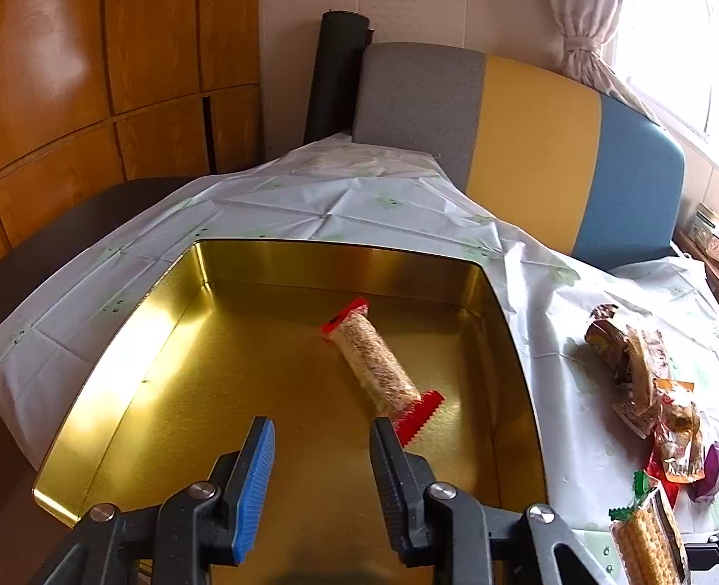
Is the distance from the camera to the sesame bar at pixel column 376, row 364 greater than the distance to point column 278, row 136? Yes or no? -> No.
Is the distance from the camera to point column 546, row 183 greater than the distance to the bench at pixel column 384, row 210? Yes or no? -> Yes.
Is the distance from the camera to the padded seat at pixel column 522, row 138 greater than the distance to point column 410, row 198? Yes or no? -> Yes.
